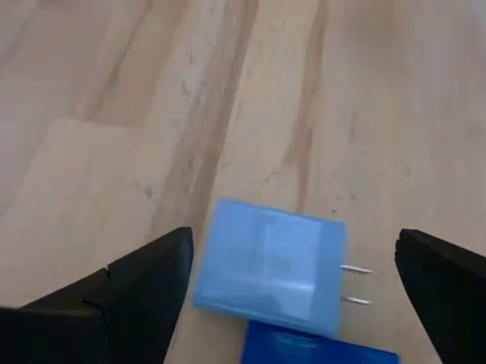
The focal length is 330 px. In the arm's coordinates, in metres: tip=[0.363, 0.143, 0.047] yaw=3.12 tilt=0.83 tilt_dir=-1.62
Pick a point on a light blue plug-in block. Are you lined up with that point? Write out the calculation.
Light blue plug-in block: at (274, 265)
Going straight down, the gripper lands at: (286, 253)
Offset right in the image ~ -0.005 m
Offset up in the image ~ -0.005 m
Image right, in the arm's axes = (cos(yaw), sin(yaw)) = (cos(3.12), sin(3.12)) = (-1.000, 0.022)
Image up, in the arm's axes = (-sin(yaw), cos(yaw)) = (-0.022, -1.000)
Move = offset right * image right + offset up * image up = -0.005 * (-1.000, 0.022) + (-0.005) * (-0.022, -1.000) = (0.005, 0.005) m
Target = tip + move = (0.363, 0.143) + (0.005, 0.005) = (0.368, 0.148) m
Length of the move = sqrt(0.005**2 + 0.005**2) = 0.007 m
Lined up (within 0.02 m)? 0.007 < 0.02, so yes
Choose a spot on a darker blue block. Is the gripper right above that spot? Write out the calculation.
Darker blue block: at (320, 346)
Going straight down, the gripper lands at: (286, 253)
Offset right in the image ~ 0.013 m
Offset up in the image ~ -0.033 m
Image right, in the arm's axes = (cos(yaw), sin(yaw)) = (cos(3.12), sin(3.12)) = (-1.000, 0.022)
Image up, in the arm's axes = (-sin(yaw), cos(yaw)) = (-0.022, -1.000)
Move = offset right * image right + offset up * image up = 0.013 * (-1.000, 0.022) + (-0.033) * (-0.022, -1.000) = (-0.012, 0.033) m
Target = tip + move = (0.363, 0.143) + (-0.012, 0.033) = (0.351, 0.176) m
Length of the move = sqrt((-0.012)**2 + 0.033**2) = 0.035 m
Lined up (within 0.02 m)? 0.035 >= 0.02, so no
